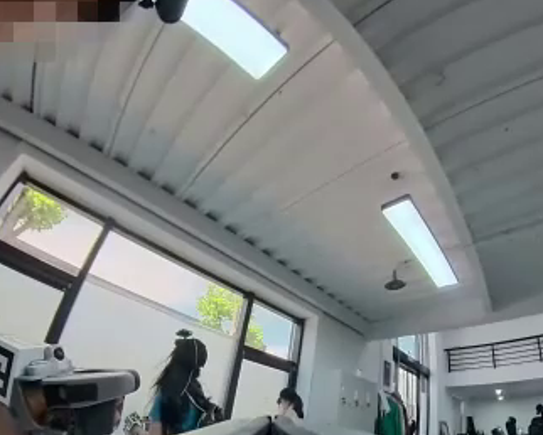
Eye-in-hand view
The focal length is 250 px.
Euclidean the surface at (x=123, y=142)–the surface at (x=130, y=196)	0.5 metres.
the surface at (x=130, y=196) z distance from camera	2.1 metres.
depth offset the surface at (x=171, y=304) relative to the surface at (x=123, y=142)	0.3 metres.
line length the surface at (x=91, y=157) to the surface at (x=171, y=304)	1.5 metres.
estimated depth of the surface at (x=122, y=241)	2.2 metres.
